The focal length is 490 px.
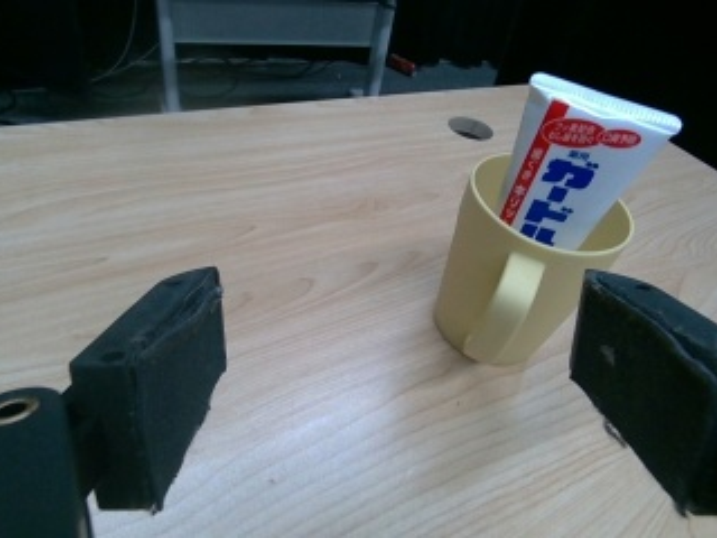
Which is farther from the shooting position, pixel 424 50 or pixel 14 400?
pixel 424 50

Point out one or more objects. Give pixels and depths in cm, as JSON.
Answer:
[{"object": "white toothpaste tube", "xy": [579, 162], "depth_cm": 21.5}, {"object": "pale yellow mug", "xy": [516, 274], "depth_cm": 22.2}]

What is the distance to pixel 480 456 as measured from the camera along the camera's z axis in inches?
9.97

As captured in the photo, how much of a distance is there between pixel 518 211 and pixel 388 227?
14.8 centimetres

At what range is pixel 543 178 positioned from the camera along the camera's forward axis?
22.5 centimetres

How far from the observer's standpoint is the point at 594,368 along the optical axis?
0.092m

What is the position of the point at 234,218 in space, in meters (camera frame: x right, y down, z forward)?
(-0.090, -0.037, 0.351)

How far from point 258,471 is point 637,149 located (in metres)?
0.220

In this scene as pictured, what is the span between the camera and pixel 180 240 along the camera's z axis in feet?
1.070

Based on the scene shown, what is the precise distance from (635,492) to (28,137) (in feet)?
1.563

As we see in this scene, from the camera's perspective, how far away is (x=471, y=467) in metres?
0.248

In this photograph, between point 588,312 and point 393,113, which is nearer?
point 588,312

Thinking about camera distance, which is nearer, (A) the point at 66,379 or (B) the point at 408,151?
(A) the point at 66,379

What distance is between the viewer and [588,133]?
207 millimetres

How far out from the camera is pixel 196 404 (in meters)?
0.083

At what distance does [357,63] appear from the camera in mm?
2125

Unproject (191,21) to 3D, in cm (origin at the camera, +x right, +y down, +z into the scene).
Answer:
(-49.7, -73.8, 143.4)

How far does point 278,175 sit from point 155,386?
1.129 feet
